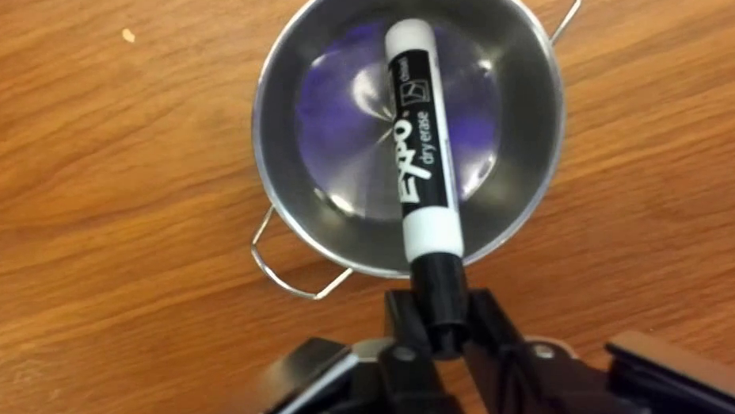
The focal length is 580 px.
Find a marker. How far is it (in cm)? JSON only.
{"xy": [428, 195], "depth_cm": 17.2}
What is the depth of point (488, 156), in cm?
22.0
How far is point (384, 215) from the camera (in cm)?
23.6
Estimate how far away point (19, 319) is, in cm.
28.4
